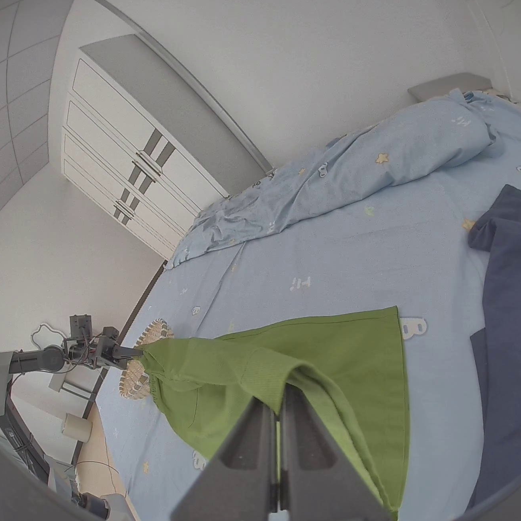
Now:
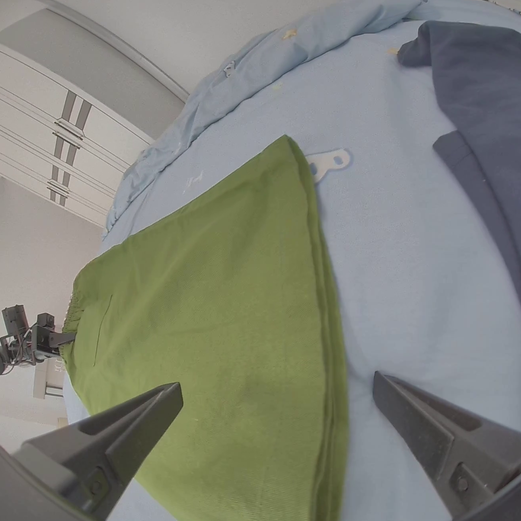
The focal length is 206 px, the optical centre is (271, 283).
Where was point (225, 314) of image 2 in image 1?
[352, 406]
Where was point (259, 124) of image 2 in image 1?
[360, 256]
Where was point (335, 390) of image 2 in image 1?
[405, 446]
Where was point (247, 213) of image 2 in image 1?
[365, 349]
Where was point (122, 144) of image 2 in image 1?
[197, 189]
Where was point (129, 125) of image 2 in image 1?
[208, 176]
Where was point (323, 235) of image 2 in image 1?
[408, 375]
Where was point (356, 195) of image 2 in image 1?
[426, 356]
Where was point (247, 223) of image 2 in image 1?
[365, 355]
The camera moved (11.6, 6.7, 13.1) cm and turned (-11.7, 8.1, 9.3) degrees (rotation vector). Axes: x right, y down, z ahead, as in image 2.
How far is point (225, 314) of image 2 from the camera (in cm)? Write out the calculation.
In image 1: (352, 406)
Lens distortion: too large to triangulate
Depth by eye ~ 13.2 cm
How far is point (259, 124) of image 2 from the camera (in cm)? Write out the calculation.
In image 1: (360, 256)
Lens distortion: too large to triangulate
Depth by eye ~ 23.7 cm
